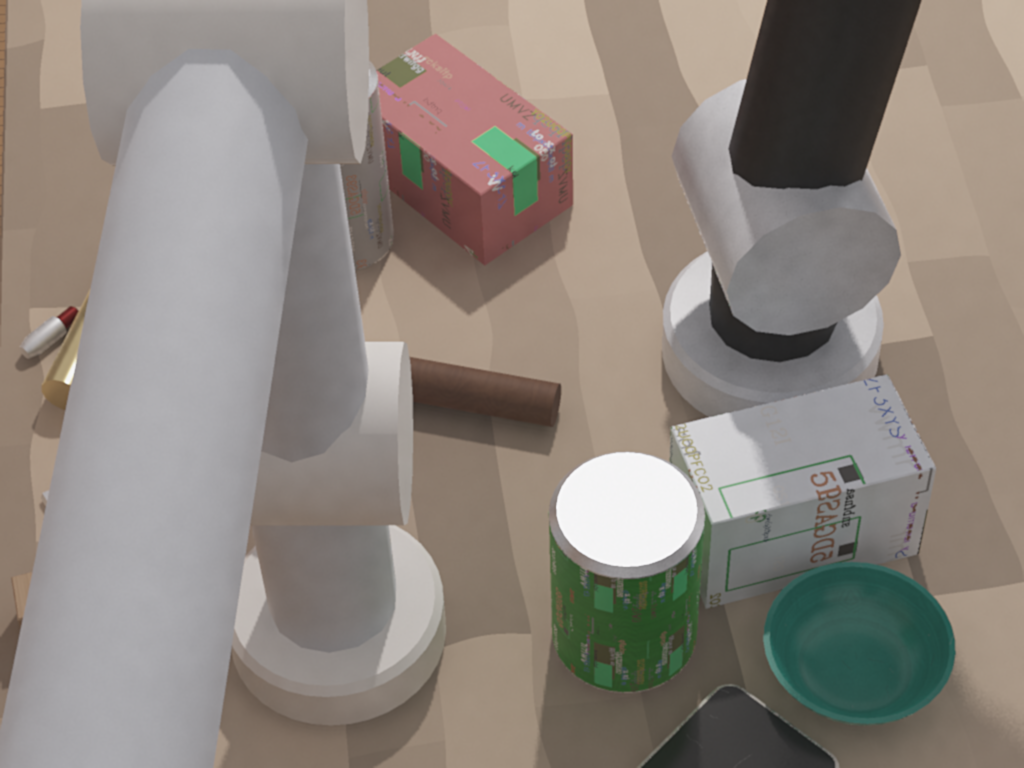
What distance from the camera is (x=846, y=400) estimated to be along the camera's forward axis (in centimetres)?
111.1

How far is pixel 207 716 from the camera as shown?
0.647 m

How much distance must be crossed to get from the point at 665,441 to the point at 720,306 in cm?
8.1

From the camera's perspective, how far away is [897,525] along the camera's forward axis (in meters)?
1.113

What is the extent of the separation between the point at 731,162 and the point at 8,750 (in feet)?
1.917

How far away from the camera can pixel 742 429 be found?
1.101m

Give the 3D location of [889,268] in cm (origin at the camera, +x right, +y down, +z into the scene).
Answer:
(19.4, -5.9, 111.8)

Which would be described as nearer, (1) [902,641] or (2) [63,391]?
(1) [902,641]

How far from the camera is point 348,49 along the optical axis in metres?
0.756

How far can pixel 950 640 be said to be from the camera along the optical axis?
3.523 feet

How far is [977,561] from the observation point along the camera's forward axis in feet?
3.732

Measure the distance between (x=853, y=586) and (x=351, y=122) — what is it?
457 mm

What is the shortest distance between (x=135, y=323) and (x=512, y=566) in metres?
0.482

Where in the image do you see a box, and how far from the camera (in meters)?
(805,486), 1.078 meters

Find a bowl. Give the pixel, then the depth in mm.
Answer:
[859, 643], 1103 mm

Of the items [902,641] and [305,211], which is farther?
[902,641]

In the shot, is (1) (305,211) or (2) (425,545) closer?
(1) (305,211)

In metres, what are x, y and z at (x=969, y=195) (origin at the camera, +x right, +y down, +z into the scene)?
(0.274, -0.113, 1.305)

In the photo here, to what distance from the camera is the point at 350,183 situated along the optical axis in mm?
1221
